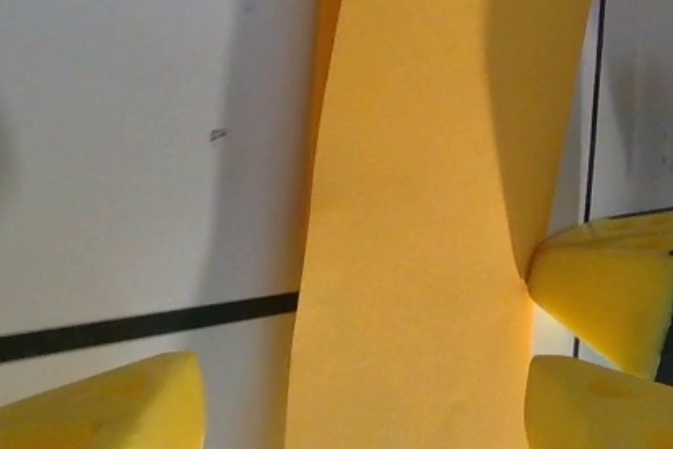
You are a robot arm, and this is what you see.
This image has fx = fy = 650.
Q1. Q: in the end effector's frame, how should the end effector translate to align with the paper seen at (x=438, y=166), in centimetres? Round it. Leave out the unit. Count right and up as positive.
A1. (+2, +0)

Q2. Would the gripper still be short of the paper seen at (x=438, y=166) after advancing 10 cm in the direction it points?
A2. No.

